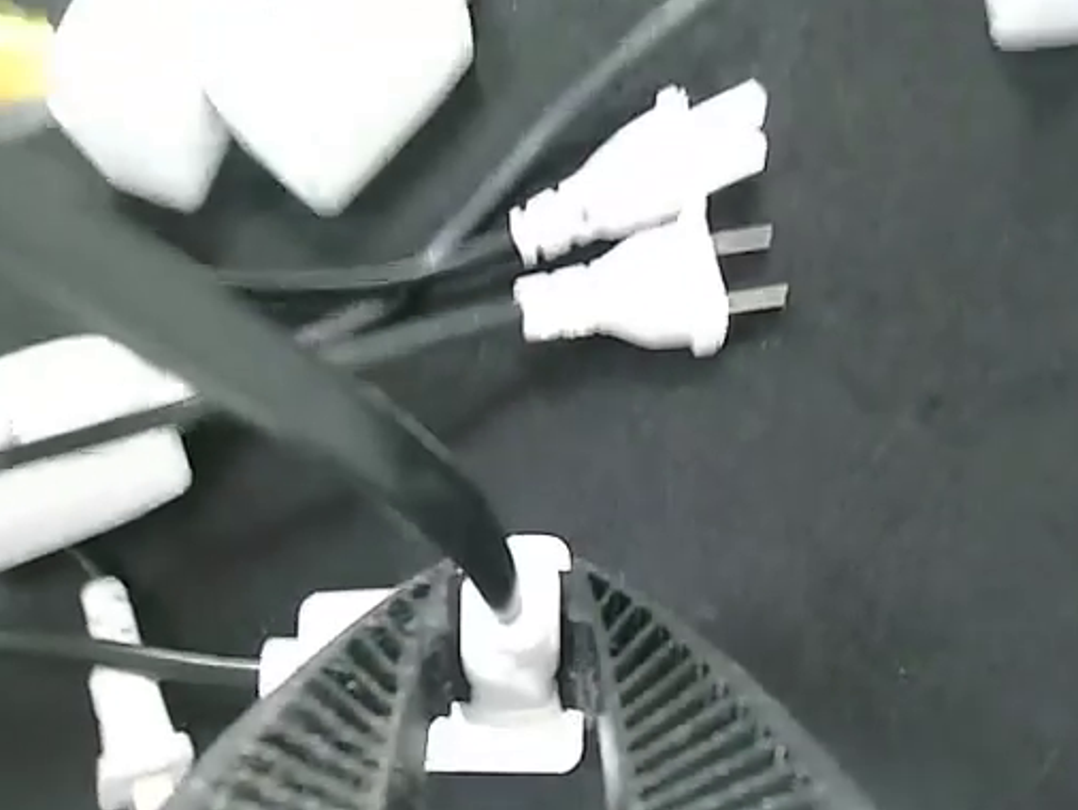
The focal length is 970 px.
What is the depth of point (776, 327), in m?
0.19
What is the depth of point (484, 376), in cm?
18.9
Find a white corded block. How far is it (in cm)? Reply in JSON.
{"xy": [1040, 11], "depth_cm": 19.0}
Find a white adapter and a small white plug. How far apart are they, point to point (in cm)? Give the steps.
White adapter: at (329, 69), depth ≈ 17.9 cm
Small white plug: at (680, 150), depth ≈ 18.0 cm
Difference in the image plane ≈ 6.6 cm
Depth difference = 18.0 − 17.9 = 0.1 cm
Straight-line distance = √(difference in the image plane² + depth difference²) = √(6.6² + 0.1²) = 6.6 cm
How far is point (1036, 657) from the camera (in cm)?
17.7
